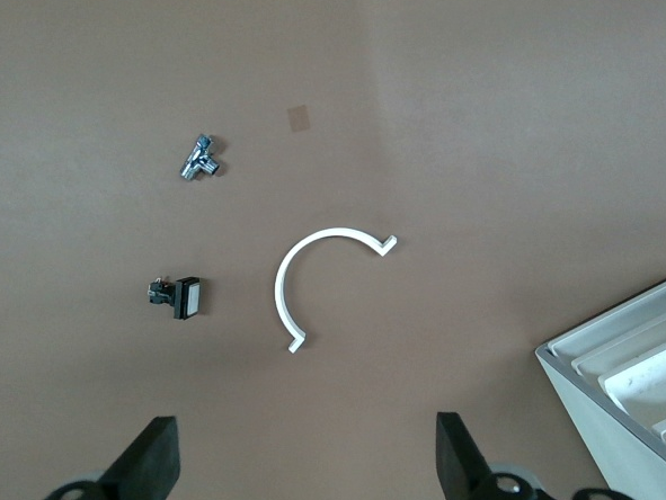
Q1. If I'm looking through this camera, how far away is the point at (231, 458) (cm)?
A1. approximately 60.4 cm

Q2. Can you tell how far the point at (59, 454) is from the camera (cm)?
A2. approximately 61.0 cm

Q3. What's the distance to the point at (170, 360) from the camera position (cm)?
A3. approximately 58.9 cm

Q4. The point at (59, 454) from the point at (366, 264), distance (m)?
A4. approximately 0.511 m

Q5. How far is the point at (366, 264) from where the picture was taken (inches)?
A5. approximately 22.3 in

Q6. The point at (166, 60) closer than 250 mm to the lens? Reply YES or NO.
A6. NO

